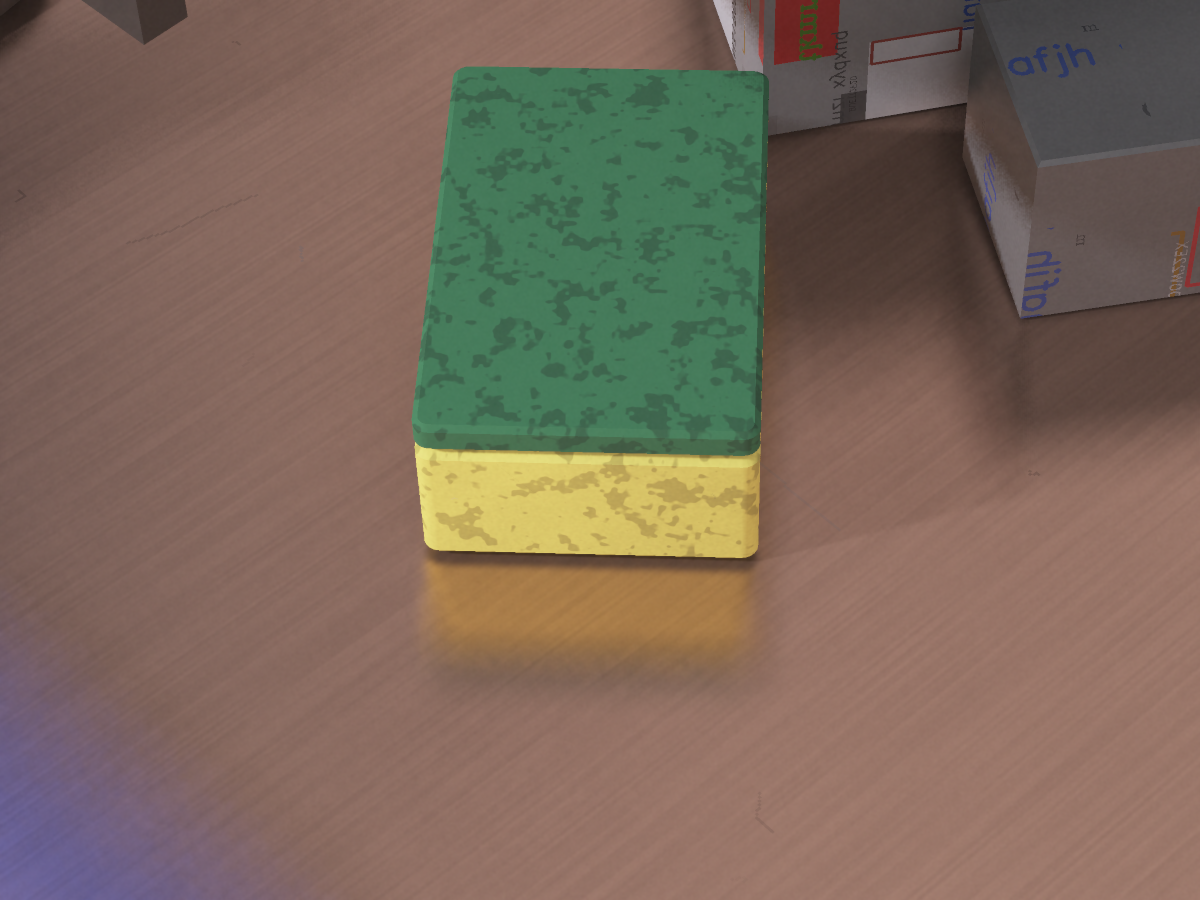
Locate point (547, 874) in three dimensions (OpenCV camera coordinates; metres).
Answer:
(-0.008, 0.067, 0.490)

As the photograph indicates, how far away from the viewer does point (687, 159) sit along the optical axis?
0.55 meters

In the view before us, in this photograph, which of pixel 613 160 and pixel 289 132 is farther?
pixel 289 132

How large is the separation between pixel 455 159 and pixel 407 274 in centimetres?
3.6

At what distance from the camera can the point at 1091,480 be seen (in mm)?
539

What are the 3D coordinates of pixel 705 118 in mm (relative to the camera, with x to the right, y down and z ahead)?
(19, -59, 552)

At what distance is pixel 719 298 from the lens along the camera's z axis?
0.52m

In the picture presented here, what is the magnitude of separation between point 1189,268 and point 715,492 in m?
0.11

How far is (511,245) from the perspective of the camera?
53.3cm

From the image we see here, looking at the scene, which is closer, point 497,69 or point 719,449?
point 719,449

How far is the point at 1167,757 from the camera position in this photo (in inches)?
19.73

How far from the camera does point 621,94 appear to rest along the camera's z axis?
55.7 centimetres

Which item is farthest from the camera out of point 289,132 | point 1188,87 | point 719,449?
point 289,132

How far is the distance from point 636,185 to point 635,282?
2.3 centimetres

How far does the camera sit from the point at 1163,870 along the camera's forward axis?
1.598ft

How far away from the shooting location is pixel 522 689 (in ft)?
1.68

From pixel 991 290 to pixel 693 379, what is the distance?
83 millimetres

